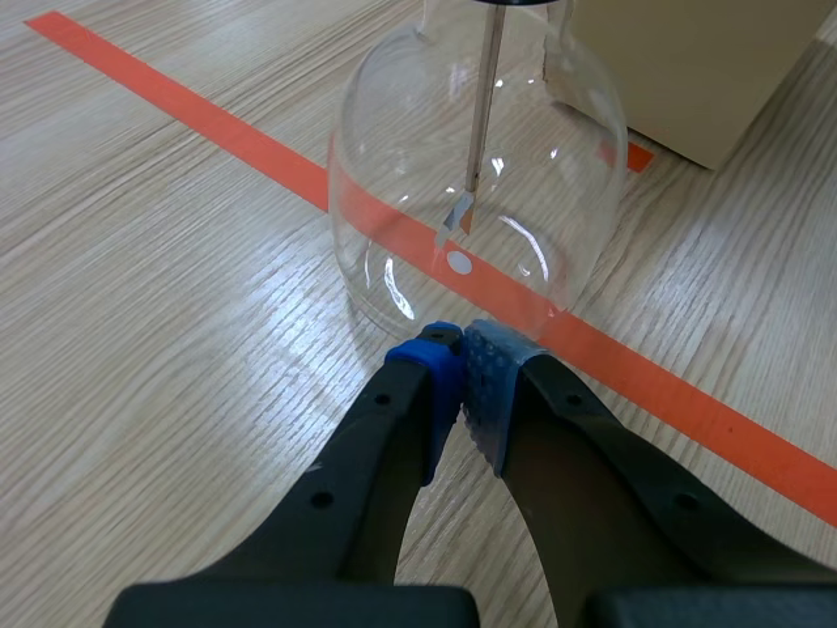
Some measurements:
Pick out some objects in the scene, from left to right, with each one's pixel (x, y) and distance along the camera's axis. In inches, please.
- orange tape strip: [638, 158], 10.0 in
- cardboard box: [691, 76], 9.0 in
- orange tape strip: [811, 483], 6.7 in

